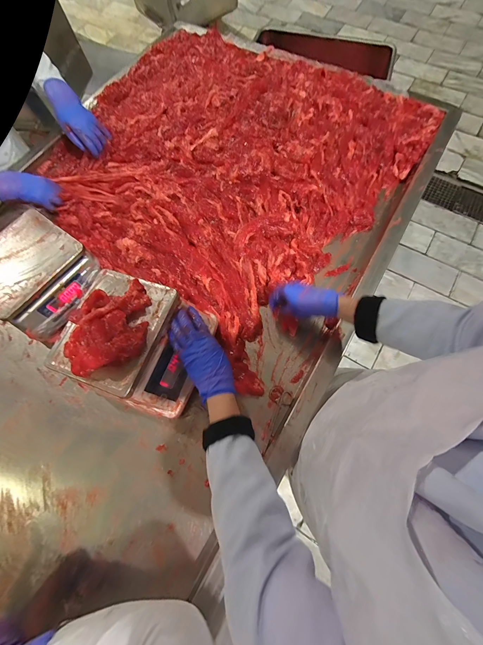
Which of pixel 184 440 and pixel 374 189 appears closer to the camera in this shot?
pixel 184 440

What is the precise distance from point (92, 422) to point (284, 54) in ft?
3.98

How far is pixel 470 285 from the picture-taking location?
4.772ft

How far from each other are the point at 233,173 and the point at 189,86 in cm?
39.8

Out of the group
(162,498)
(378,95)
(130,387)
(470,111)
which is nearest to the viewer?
(130,387)

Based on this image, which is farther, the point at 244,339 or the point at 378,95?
the point at 378,95

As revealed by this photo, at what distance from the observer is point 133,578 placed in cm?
45.7

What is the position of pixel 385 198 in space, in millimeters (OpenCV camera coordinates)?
(385, -331, 706)

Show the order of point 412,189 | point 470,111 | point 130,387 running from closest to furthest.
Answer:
point 130,387
point 412,189
point 470,111

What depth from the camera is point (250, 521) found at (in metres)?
0.30

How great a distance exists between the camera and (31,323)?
57.9 centimetres

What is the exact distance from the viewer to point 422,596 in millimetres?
130

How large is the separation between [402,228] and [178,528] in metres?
0.78

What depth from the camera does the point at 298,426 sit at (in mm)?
492

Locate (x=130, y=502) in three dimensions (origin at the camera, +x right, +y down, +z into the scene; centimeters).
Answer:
(-21.3, 34.5, 50.8)

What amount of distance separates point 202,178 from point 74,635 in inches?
32.90

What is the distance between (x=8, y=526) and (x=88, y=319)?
0.44 metres

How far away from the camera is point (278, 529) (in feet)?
1.00

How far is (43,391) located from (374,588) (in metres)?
0.68

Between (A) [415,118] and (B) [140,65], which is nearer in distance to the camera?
(A) [415,118]

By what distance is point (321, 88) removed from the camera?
30.25 inches

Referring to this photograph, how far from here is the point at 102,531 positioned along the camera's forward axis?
1.616 ft

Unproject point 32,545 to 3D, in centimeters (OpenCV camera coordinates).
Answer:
(-38.6, 41.2, 48.9)
